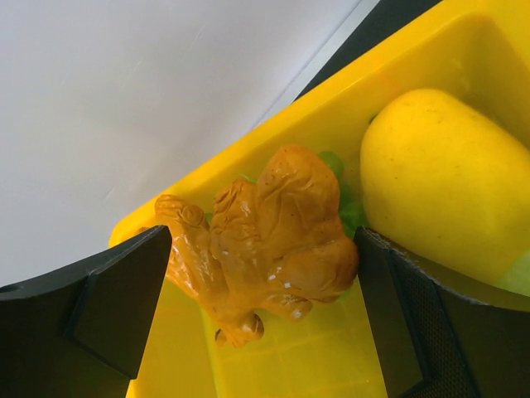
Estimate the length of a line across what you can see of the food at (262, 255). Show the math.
Physical size ≈ 6.7 cm
Edge pixels: (233, 182), (288, 319)
Size in the image = √((288 - 233)² + (319 - 182)²) = 148 px
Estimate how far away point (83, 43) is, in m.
0.149
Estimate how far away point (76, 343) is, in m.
0.078
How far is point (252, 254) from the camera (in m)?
0.135
